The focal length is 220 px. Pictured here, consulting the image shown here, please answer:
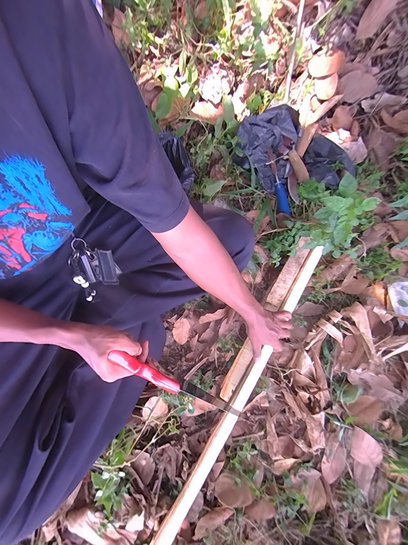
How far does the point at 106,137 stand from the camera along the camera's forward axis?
0.682 ft

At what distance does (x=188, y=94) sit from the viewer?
0.56 metres

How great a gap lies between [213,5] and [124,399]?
85.5 centimetres

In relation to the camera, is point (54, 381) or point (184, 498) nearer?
point (54, 381)

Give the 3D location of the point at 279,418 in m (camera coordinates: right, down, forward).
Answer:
(0.197, 0.380, 0.575)

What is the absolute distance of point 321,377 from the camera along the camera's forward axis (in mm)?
563

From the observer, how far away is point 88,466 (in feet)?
1.26

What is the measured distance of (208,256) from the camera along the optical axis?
0.34m

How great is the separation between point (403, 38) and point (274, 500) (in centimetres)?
112.9

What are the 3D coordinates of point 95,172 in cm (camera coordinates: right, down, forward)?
(-12.3, -11.3, 25.1)

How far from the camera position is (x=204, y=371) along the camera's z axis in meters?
0.58

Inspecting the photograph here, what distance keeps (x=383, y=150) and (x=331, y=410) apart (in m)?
0.70

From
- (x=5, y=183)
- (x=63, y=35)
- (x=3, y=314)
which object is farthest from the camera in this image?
(x=3, y=314)

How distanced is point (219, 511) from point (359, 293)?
0.64 meters

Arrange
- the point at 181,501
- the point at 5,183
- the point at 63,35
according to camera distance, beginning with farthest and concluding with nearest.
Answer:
1. the point at 181,501
2. the point at 5,183
3. the point at 63,35

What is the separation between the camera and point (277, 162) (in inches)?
22.48

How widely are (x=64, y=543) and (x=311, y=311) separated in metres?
0.77

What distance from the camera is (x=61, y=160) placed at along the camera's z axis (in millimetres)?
220

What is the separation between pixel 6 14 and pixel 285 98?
587 mm

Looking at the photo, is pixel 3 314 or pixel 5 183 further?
pixel 3 314

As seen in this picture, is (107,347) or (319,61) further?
(319,61)

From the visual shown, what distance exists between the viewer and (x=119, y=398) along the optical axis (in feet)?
1.42

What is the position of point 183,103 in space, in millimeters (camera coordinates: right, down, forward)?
(-52, -419, 549)
